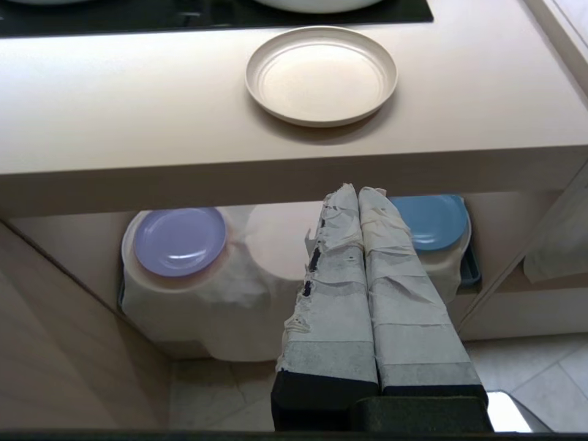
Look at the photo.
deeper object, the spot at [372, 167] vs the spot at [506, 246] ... the spot at [506, 246]
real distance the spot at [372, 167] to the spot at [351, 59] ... 7.4 inches
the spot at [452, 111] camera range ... 19.8 inches
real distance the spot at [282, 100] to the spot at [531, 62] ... 14.5 inches
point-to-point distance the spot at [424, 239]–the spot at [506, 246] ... 6.7 inches
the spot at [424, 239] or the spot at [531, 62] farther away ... the spot at [424, 239]
